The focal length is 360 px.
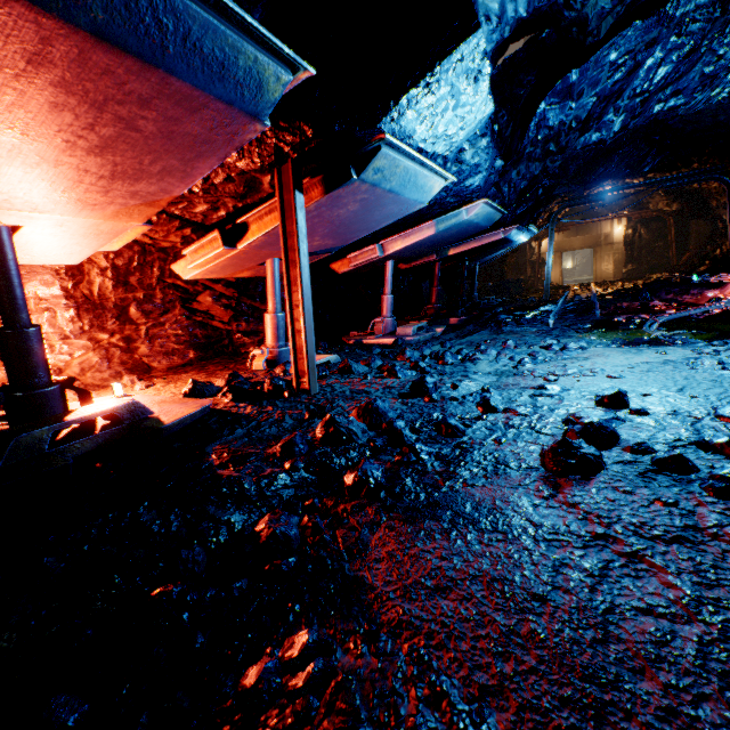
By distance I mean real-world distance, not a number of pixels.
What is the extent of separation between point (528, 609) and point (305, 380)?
105 inches

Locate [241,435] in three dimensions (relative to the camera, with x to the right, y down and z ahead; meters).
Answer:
(-0.89, 0.51, 2.64)

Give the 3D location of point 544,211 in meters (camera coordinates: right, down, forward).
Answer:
(6.64, -5.67, 13.49)

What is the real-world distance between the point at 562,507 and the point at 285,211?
2937 millimetres

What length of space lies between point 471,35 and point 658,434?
119 inches

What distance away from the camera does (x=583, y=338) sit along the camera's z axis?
5836mm

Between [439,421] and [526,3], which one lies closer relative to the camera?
[439,421]

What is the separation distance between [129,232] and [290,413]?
2151mm

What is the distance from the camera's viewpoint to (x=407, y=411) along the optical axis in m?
2.93

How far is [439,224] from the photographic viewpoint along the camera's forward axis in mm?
6008

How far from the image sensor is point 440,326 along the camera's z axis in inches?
309

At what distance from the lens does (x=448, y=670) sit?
1.00 meters

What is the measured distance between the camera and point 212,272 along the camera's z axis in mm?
4461

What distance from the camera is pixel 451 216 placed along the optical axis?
589cm

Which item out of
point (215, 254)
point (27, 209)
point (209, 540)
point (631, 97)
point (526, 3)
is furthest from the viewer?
point (631, 97)

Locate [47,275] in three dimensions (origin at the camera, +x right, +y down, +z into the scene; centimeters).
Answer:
(-380, -107, 437)

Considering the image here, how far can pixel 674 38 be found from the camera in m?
5.11

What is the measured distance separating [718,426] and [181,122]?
3610mm

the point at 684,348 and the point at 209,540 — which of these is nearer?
the point at 209,540

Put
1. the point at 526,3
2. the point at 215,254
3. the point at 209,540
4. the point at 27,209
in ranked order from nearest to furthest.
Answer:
the point at 209,540 → the point at 27,209 → the point at 215,254 → the point at 526,3

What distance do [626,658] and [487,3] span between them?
5049 millimetres

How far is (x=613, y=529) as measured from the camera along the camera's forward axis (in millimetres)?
1440

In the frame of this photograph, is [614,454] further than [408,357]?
No
